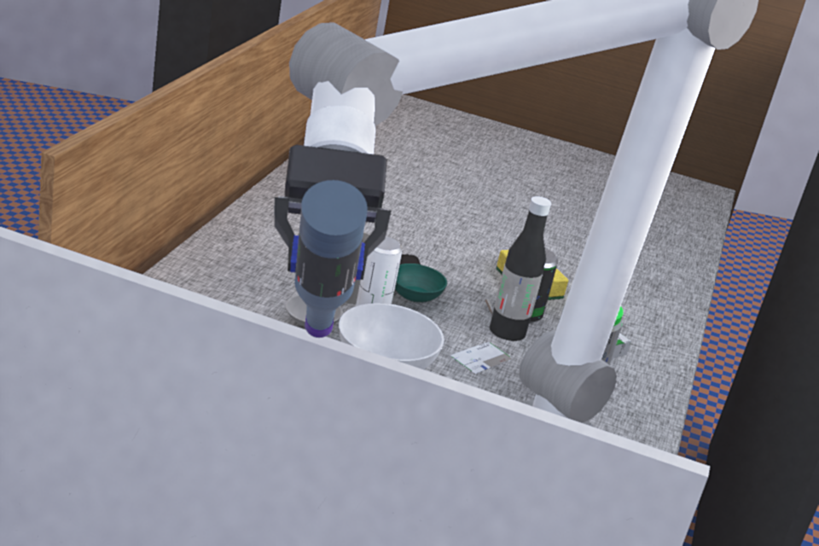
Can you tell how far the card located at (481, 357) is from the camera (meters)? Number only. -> 1.80
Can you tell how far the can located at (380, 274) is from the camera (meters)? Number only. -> 1.77
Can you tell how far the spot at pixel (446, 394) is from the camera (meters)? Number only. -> 1.29
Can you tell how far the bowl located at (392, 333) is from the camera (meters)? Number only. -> 1.77
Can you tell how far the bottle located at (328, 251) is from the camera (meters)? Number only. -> 1.09
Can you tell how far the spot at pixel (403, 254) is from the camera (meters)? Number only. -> 2.03
